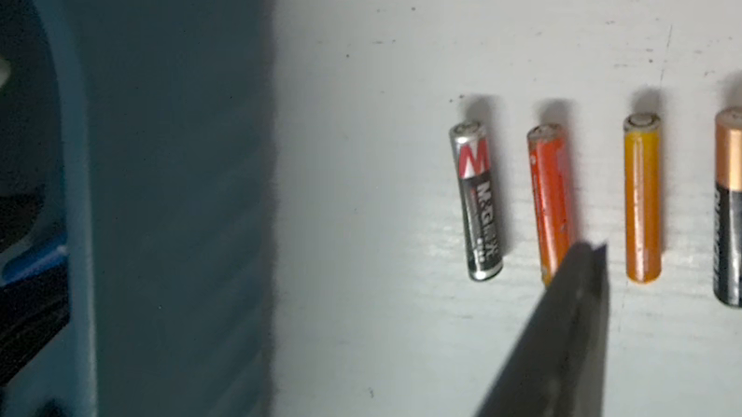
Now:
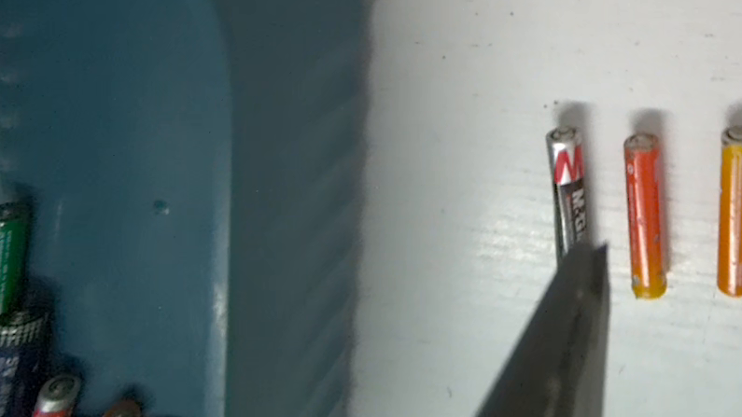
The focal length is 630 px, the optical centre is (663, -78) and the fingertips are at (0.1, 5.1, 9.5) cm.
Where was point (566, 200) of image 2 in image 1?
[471, 193]
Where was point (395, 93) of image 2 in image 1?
[300, 94]
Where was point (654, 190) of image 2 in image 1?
[560, 180]
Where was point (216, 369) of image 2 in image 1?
[86, 377]
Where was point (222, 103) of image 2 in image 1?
[76, 107]
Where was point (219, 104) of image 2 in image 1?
[73, 108]
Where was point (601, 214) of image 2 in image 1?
[512, 206]
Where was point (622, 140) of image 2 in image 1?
[526, 131]
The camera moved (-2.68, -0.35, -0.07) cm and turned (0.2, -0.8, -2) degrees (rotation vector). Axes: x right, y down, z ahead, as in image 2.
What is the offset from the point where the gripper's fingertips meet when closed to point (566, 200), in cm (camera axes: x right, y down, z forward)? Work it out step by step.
In image 1: (471, 193)
Lens distortion: small
With the camera's turn undone = (471, 193) rotated by (-0.2, 0.8, 2) degrees = (471, 188)
Parallax in x = 471 - 566 = -95 px
Pixels from centre = 471 - 663 = -192 px
Depth = (focal length * move right - pixels from centre * move ahead) / parallax = (630 * (-2.68) - (-192) * (-0.07)) / (-95) = (-1688.4 - 13.44) / (-95) = -1701.84 / (-95) = 17.9 cm
Right of the camera ≈ -2.8 cm
Down from the camera ≈ 7.4 cm
Offset = (right, down, depth) - fingertips = (-2.8, 7.4, 17.9) - (0.1, 5.1, 9.5) = (-2.9, 2.3, 8.4) cm
Is that point where the fingertips would close? no
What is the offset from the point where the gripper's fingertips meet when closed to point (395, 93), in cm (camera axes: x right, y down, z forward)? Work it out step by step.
In image 1: (300, 94)
Lens distortion: small
With the camera's turn undone = (300, 94) rotated by (-0.2, 0.8, 2) degrees = (306, 82)
Parallax in x = 306 - 395 = -89 px
Pixels from centre = 306 - 663 = -357 px
Depth = (focal length * move right - pixels from centre * move ahead) / parallax = (630 * (-2.68) - (-357) * (-0.07)) / (-89) = (-1688.4 - 24.99) / (-89) = -1713.39 / (-89) = 19.3 cm
Right of the camera ≈ -8.2 cm
Down from the camera ≈ 4.9 cm
Offset = (right, down, depth) - fingertips = (-8.2, 4.9, 19.3) - (0.1, 5.1, 9.5) = (-8.3, -0.2, 9.8) cm
Is that point where the fingertips would close? no
